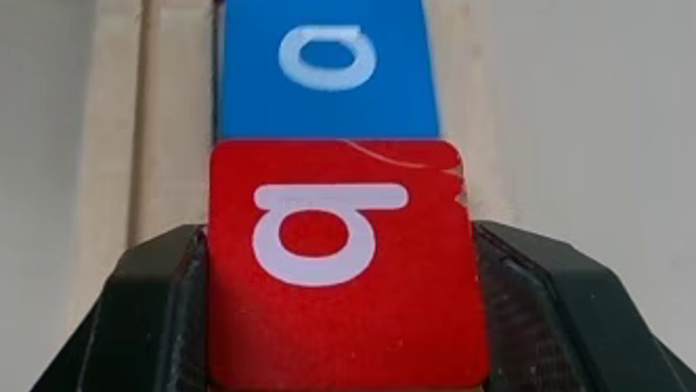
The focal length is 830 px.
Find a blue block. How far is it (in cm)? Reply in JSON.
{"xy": [325, 55], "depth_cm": 11.4}
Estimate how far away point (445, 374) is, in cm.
8.6
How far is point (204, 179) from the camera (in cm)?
11.8
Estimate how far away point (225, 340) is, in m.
0.088
